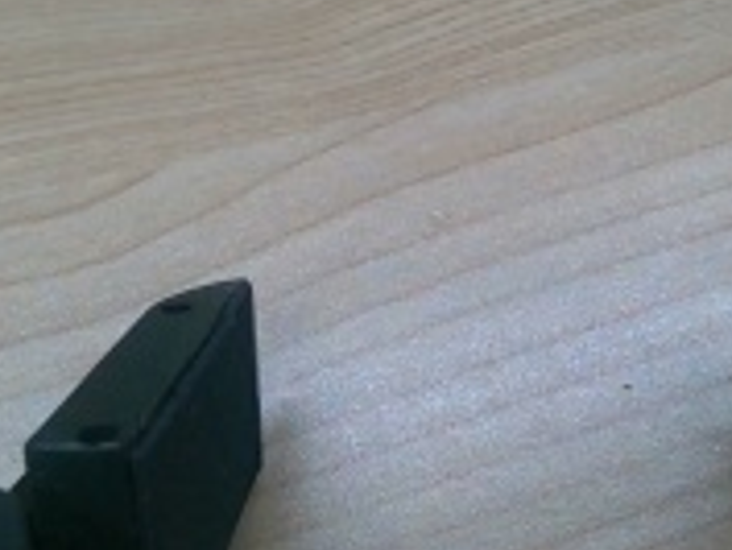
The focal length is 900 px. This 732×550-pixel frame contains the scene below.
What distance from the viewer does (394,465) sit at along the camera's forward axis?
111 mm

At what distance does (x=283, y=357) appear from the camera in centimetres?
12.0

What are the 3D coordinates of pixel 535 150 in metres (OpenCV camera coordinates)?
(0.026, -0.019, 0.134)

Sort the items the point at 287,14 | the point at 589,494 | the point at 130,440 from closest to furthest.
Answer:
the point at 130,440
the point at 589,494
the point at 287,14

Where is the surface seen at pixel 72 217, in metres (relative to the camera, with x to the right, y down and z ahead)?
(-0.042, -0.008, 0.132)

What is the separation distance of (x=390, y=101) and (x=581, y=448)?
0.061 metres

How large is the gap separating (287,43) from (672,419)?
84 millimetres

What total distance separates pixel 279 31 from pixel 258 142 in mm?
23

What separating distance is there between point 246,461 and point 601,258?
0.059m

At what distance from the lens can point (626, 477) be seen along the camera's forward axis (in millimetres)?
108

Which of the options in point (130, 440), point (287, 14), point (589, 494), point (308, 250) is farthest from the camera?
point (287, 14)

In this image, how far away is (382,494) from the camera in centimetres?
10.9

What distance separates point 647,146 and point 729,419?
0.044 meters

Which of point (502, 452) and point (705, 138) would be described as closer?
point (502, 452)

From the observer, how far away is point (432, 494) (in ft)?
0.357

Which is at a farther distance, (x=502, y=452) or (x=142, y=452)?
(x=502, y=452)

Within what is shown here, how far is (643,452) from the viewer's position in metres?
0.110

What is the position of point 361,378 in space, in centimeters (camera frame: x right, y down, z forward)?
(0.0, 1.4, 11.7)

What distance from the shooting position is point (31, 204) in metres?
0.134

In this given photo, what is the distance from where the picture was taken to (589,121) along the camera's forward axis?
0.447ft

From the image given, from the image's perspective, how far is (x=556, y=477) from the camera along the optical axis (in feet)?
0.357

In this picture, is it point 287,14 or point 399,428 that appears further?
point 287,14
